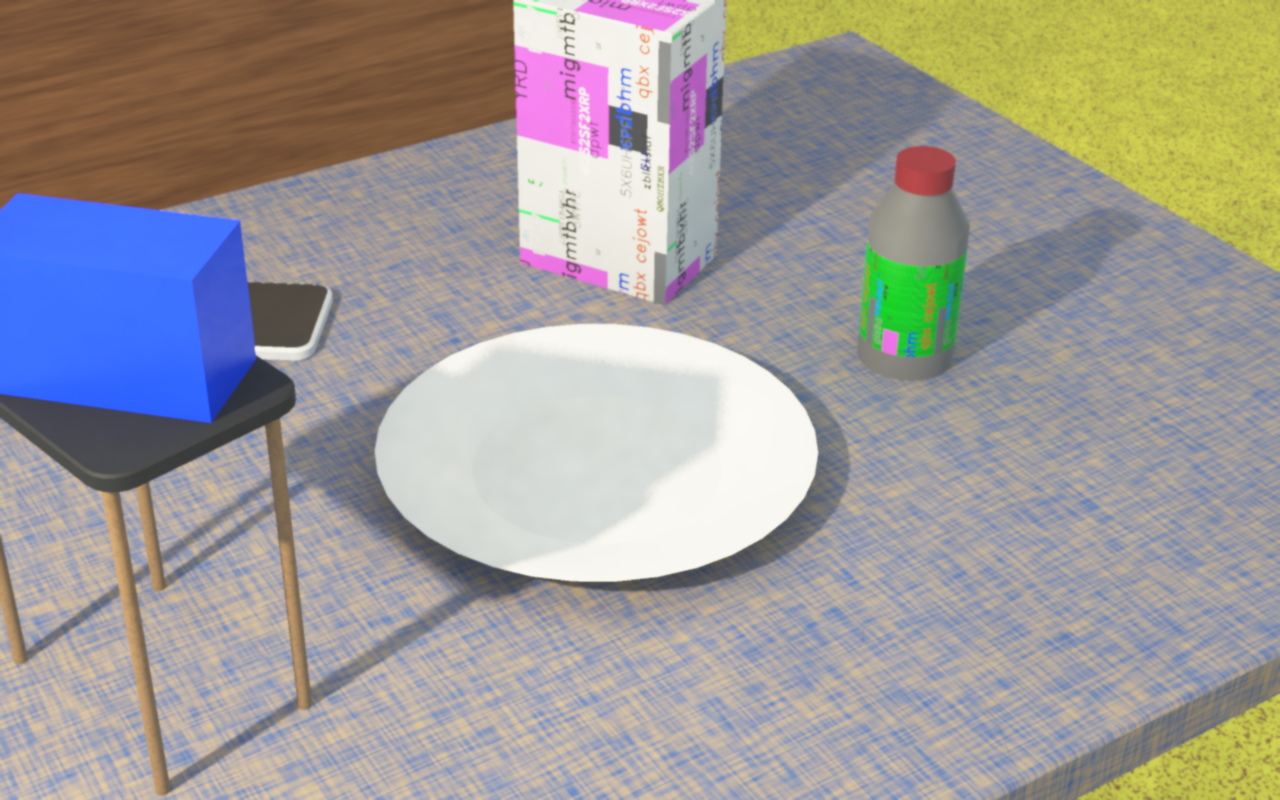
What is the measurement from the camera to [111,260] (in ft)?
2.223

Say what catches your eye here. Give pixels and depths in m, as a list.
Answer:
- bottle (914,270): 0.989 m

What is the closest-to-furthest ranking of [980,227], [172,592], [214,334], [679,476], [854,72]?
[214,334]
[172,592]
[679,476]
[980,227]
[854,72]

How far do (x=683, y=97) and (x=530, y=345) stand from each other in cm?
15.6

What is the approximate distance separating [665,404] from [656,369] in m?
0.024

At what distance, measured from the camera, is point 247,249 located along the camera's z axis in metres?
1.134

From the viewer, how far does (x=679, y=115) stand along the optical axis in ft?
3.385

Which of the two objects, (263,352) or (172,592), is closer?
(172,592)

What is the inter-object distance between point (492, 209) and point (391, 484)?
0.309 metres

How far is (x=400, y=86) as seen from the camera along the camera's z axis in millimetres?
1576

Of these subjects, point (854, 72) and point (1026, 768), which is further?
point (854, 72)

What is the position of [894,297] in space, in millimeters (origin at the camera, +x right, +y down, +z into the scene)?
(132, -53, 1002)

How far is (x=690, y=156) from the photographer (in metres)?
1.060

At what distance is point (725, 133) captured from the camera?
1.269 meters

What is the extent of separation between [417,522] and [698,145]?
0.297 meters

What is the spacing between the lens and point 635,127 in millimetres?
1035

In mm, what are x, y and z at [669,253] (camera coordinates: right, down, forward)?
(16, -81, 1072)

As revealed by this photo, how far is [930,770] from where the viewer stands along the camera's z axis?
31.02 inches
